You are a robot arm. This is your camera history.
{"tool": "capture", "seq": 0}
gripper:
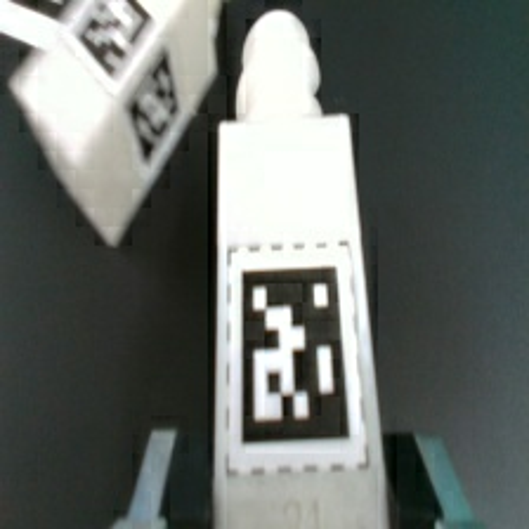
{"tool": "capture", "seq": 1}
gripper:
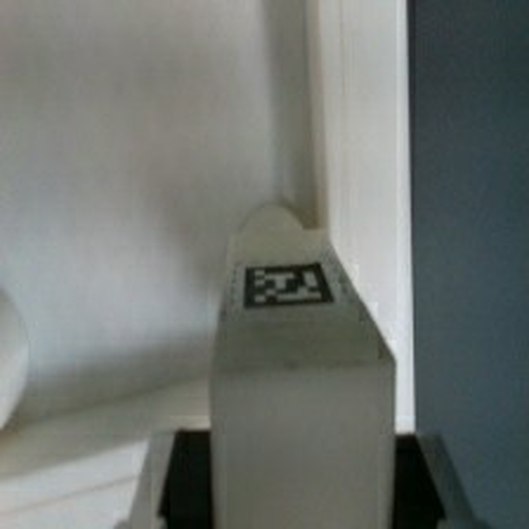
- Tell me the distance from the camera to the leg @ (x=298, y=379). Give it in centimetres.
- 5.9 cm
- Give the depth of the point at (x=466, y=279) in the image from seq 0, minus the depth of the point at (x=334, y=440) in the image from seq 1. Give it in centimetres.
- 6.8 cm
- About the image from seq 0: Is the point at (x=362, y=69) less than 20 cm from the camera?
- Yes
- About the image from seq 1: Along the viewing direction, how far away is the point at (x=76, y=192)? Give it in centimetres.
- 13.9 cm
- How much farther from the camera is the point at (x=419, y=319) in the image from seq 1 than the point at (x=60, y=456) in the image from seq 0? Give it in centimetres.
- 4.5 cm
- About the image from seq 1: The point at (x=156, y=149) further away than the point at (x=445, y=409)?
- No
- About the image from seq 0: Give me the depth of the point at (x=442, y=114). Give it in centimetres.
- 14.7 cm
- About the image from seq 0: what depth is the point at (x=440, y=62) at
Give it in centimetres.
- 15.4 cm
